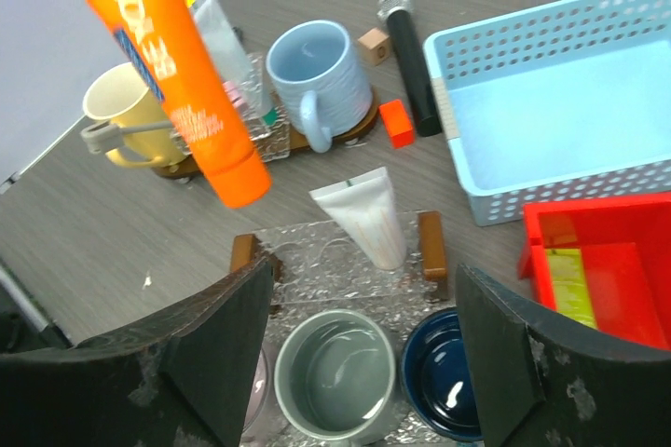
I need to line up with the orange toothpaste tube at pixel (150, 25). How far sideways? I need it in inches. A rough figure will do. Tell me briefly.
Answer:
From here, 3 inches to the left.
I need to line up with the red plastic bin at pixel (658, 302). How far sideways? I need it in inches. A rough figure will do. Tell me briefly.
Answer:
From here, 10 inches to the right.
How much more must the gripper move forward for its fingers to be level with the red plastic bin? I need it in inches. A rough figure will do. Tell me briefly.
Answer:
About 3 inches, forward only.
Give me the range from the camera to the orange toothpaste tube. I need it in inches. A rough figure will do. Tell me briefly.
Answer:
The depth is 6 inches.
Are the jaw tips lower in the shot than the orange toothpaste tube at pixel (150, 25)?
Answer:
Yes.
